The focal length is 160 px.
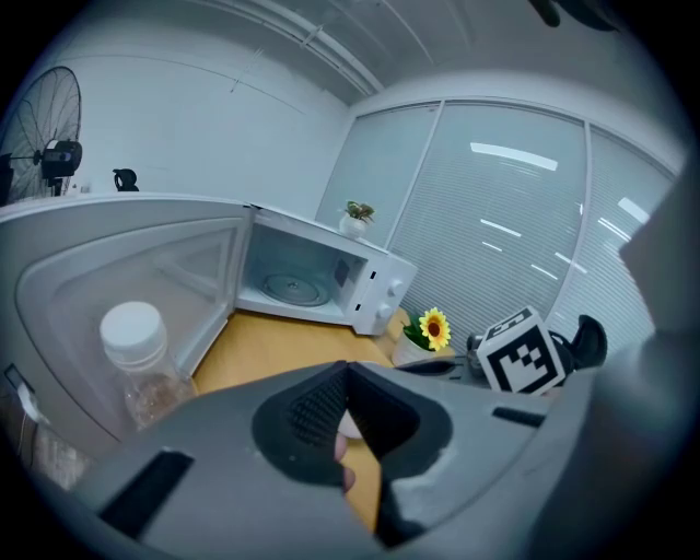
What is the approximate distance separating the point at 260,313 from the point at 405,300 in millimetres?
923

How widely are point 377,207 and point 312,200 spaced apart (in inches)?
37.42

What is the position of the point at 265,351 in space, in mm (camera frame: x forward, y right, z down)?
(299, -169, 147)

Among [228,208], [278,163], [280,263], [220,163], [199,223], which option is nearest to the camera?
[199,223]

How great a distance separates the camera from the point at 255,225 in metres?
0.311

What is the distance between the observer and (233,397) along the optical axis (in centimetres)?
5.2

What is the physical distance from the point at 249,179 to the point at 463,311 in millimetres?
2170

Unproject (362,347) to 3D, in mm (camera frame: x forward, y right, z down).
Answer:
(439, 40, 189)

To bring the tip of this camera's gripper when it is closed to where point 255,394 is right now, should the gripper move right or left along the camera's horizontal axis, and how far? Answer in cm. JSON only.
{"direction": "left", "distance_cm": 4.9}

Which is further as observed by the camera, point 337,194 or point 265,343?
point 337,194

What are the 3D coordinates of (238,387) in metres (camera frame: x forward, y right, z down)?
(0.061, -0.051, 0.051)

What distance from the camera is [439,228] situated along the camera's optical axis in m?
0.950

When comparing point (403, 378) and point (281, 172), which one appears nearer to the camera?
point (403, 378)

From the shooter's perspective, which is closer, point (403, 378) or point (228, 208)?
point (403, 378)

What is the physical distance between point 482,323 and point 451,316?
182mm

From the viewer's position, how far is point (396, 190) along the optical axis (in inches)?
46.30

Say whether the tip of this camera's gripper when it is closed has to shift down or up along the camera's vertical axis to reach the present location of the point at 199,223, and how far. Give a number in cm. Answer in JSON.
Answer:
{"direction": "up", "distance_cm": 11.5}

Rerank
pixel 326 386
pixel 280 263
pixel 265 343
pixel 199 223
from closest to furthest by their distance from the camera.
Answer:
pixel 326 386, pixel 199 223, pixel 265 343, pixel 280 263

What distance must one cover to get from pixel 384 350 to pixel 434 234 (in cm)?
84.3

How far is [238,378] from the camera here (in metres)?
0.222

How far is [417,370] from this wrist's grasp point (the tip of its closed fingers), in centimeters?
13.1

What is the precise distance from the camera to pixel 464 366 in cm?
15.1

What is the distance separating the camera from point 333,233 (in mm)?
355

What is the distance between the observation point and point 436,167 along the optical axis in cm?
95.4

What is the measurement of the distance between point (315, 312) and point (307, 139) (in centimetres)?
206.6

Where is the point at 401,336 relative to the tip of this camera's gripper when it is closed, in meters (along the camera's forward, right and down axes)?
(0.298, 0.133, 0.096)

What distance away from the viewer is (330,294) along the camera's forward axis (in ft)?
1.818
